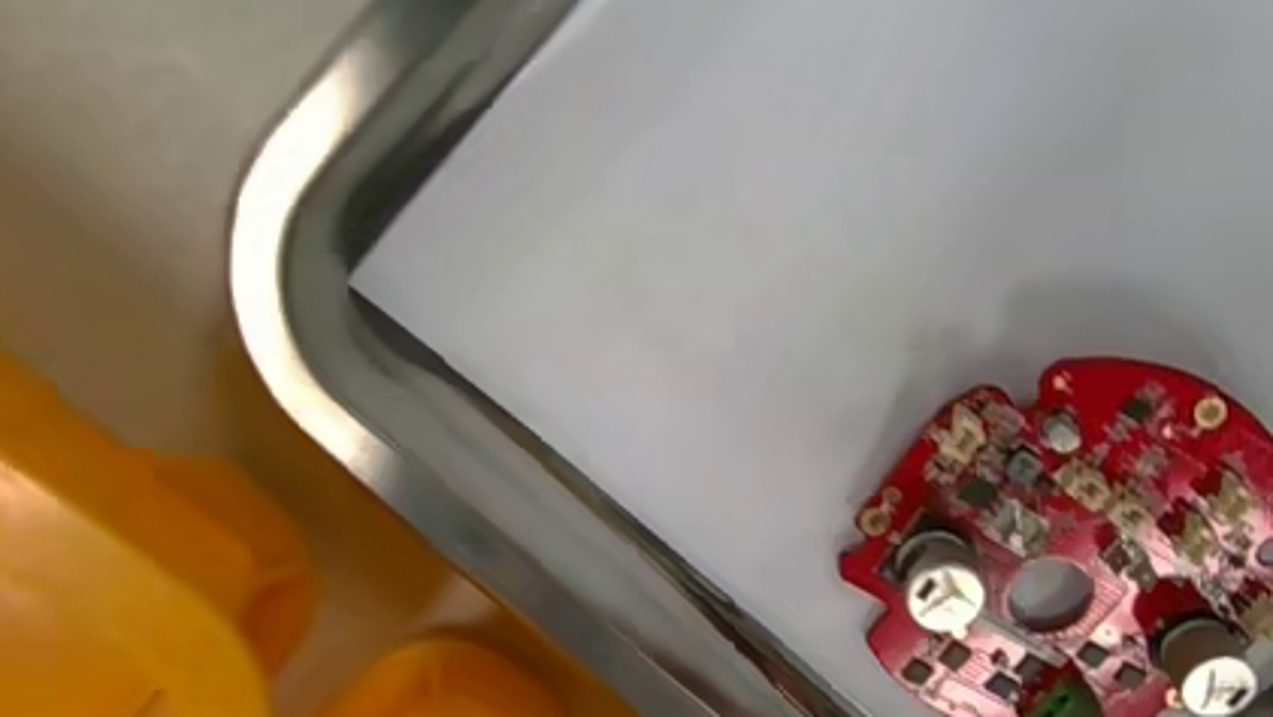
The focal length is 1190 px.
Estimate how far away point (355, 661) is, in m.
0.257
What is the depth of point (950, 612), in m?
0.237
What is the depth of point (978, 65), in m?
0.225
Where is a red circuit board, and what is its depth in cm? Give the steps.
Location: (1156, 494)
Endpoints: (905, 686), (1241, 409)
Size in the image = √((1241 − 905)² + (686 − 409)²) = 435 px
True size ≈ 9.0 cm
Depth = focal length × true size / size in the image = 1190 × 9.0 / 435 = 24.6 cm
